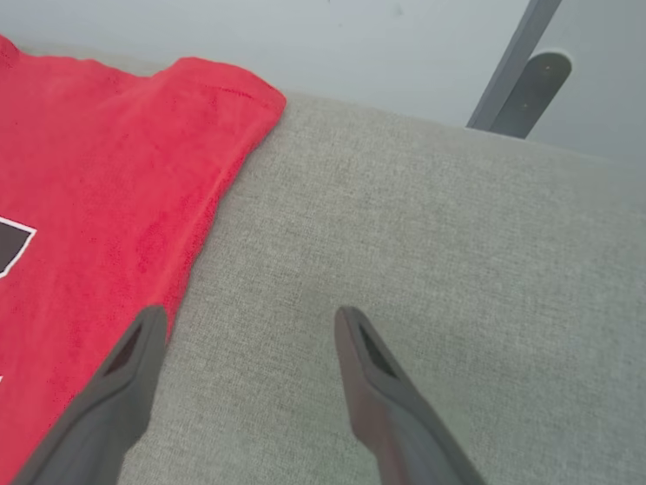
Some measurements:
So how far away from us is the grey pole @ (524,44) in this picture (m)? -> about 0.406 m
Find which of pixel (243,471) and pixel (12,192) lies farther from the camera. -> pixel (12,192)
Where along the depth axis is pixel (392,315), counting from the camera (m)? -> about 0.224 m
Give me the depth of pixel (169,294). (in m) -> about 0.208 m
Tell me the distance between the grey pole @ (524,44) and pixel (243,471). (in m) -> about 0.410 m
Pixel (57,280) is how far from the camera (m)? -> about 0.209 m
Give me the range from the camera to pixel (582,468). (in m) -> about 0.209 m
